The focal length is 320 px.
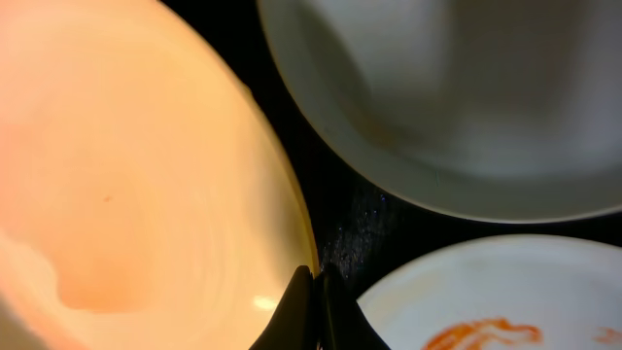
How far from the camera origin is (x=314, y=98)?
11.9 centimetres

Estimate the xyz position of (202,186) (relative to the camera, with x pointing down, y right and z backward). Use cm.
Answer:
(0.5, -4.1, -12.4)

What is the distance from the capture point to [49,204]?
0.136m

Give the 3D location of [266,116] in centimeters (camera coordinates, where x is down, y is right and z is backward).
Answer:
(-2.4, -1.7, -13.0)

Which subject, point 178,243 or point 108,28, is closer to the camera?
point 108,28

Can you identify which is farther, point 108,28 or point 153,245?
point 153,245

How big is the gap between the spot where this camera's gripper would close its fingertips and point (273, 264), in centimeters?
3.0

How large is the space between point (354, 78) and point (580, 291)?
128 millimetres

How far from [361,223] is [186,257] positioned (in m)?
0.077

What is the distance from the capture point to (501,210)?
0.385 ft

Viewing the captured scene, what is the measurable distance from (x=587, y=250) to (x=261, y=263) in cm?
12.6

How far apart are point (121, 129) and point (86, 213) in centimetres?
4.4

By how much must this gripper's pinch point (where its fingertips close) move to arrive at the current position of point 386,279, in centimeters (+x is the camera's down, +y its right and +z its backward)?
(0.9, 3.3, -3.6)

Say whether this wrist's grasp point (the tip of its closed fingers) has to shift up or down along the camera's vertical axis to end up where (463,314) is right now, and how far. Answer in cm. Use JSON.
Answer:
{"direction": "down", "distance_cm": 2.6}

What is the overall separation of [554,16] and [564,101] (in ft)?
0.098

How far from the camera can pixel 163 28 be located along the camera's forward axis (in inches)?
4.32

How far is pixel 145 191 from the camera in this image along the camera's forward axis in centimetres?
13.0

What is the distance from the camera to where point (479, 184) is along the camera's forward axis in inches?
4.74

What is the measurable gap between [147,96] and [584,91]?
15.8 cm

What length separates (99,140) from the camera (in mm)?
126

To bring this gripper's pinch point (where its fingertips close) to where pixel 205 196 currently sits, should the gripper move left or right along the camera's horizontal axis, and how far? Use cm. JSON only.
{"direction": "left", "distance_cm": 4.1}

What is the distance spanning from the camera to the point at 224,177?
120mm

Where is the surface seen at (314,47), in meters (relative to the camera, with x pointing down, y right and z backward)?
(-0.046, 0.002, -0.115)

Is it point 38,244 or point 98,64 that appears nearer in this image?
point 98,64

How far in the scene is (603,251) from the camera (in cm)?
12.0
